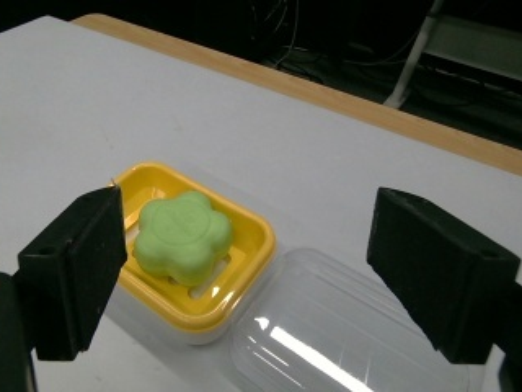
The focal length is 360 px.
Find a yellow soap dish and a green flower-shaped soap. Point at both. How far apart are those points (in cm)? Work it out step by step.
Yellow soap dish: at (255, 270), depth ≈ 21.9 cm
Green flower-shaped soap: at (183, 237), depth ≈ 22.1 cm
Gap in the image plane ≈ 4.9 cm
Depth gap = 22.1 - 21.9 = 0.2 cm
Straight-line distance = √(gap in the image plane² + depth gap²) = √(4.9² + 0.2²) = 4.9 cm
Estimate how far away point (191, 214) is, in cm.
23.3
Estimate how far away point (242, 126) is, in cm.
37.5
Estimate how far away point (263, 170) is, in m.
0.330
